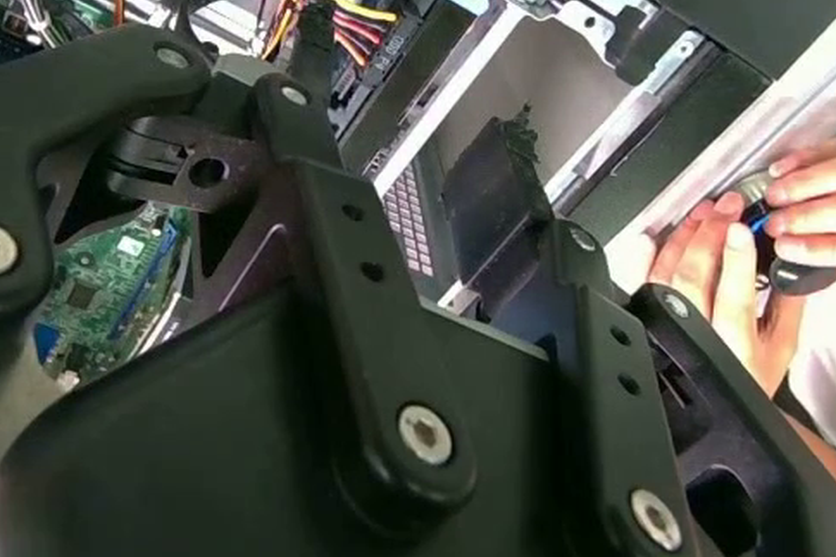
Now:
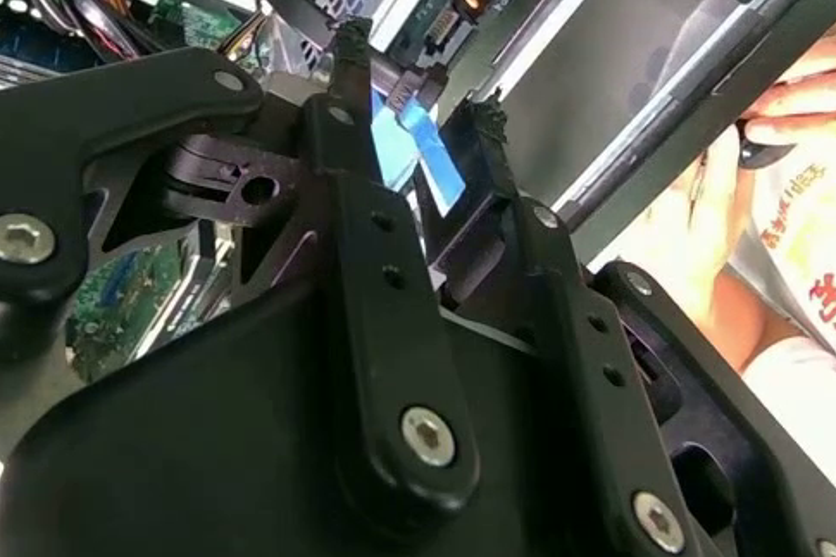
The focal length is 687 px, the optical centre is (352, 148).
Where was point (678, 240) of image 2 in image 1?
hidden
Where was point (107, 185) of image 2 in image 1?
on the gripper
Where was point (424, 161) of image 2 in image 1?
hidden
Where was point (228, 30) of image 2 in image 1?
hidden
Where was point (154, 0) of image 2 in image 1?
hidden
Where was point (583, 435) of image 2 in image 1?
on the gripper
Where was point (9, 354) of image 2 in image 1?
on the gripper
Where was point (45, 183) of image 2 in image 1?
on the gripper
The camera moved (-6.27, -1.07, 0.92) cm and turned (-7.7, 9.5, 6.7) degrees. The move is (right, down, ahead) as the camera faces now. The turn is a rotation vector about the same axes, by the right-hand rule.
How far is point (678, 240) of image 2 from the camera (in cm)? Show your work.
Match in image 1: hidden, so can't triangulate
Estimated depth ~ 45.7 cm
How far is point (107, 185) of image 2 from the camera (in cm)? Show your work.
Match in image 1: it moves with the camera, so can't triangulate
Estimated depth ~ 8.7 cm
